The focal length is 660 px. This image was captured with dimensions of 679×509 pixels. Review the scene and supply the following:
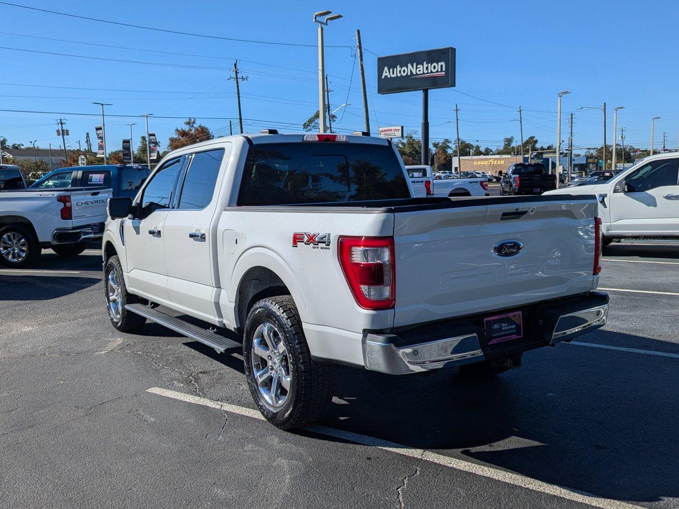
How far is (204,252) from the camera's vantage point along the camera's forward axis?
519 centimetres

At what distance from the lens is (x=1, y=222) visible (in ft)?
42.3

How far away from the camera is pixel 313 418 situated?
167 inches

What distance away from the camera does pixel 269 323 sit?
14.4 feet

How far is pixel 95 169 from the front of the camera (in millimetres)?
15451

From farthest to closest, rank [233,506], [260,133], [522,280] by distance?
[260,133] > [522,280] > [233,506]

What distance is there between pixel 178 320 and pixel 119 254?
6.05ft

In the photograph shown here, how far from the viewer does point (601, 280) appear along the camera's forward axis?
997 cm

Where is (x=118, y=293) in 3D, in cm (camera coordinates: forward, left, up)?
(739, 246, -44)

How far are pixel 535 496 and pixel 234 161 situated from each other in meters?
3.16

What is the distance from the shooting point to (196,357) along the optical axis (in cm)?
641

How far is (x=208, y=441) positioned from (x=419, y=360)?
5.37 ft

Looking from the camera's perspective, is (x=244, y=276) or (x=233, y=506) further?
(x=244, y=276)

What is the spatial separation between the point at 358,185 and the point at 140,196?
8.26 ft

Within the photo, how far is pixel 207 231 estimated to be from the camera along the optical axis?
510cm

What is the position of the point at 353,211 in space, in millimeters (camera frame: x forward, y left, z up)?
(3668, -77, 239)

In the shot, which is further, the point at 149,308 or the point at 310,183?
the point at 149,308

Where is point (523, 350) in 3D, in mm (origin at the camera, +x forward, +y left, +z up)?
(4178, -1177, -613)

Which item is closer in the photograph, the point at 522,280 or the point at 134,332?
the point at 522,280

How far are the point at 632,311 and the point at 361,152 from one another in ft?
14.2

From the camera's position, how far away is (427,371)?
3671 mm

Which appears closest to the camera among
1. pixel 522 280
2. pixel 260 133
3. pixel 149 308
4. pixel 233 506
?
pixel 233 506

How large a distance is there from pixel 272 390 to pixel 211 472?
0.77m
